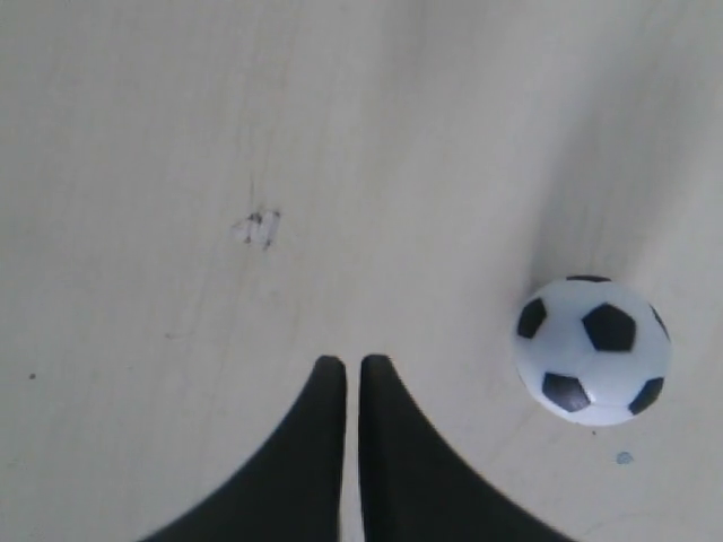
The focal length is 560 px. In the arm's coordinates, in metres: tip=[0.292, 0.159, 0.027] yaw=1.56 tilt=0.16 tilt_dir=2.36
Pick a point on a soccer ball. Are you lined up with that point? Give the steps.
Soccer ball: at (593, 351)
Going straight down, the gripper lands at: (343, 339)
Gap right in the image ≈ 0.051 m
Gap up in the image ≈ 0.011 m (measured parallel to the ground, though from here the point appears below the landing spot)
Image right, in the arm's axes = (cos(yaw), sin(yaw)) = (cos(1.56), sin(1.56)) = (0.011, 1.000)
Image up, in the arm's axes = (-sin(yaw), cos(yaw)) = (-1.000, 0.011)
Move = gap right × image right + gap up × image up = 0.051 × (0.011, 1.000) + 0.011 × (-1.000, 0.011) = (-0.010, 0.051) m
Goal = tip + move = (0.292, 0.159) + (-0.010, 0.051) = (0.282, 0.210) m
Distance to move = √((-0.010)² + 0.051²) = 0.052 m
Lined up (within 0.02 m)? 0.052 ≥ 0.02, so no
